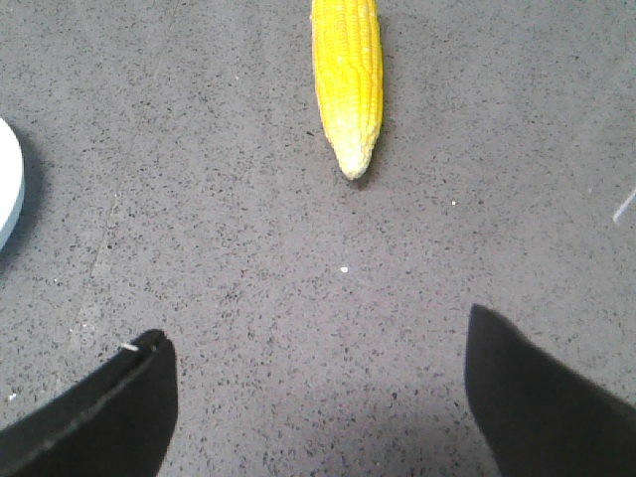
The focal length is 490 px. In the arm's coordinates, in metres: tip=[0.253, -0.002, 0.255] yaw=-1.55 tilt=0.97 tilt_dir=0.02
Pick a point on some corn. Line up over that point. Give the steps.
Corn: at (345, 27)
Spot straight below the gripper: (332, 468)
Gap right in the image ≈ 0.020 m
Gap up in the image ≈ 0.272 m
Image right, in the arm's axes = (cos(yaw), sin(yaw)) = (cos(-1.55), sin(-1.55)) = (0.021, -1.000)
Image up, in the arm's axes = (-sin(yaw), cos(yaw)) = (1.000, 0.021)
Move = gap right × image right + gap up × image up = 0.020 × (0.021, -1.000) + 0.272 × (1.000, 0.021) = (0.272, -0.014) m
Target = tip + move = (0.253, -0.002) + (0.272, -0.014) = (0.525, -0.016) m
Length of the move = √(0.272² + (-0.014)²) = 0.272 m
Lined up before the move (within 0.02 m)? 0.272 ≥ 0.02, so no
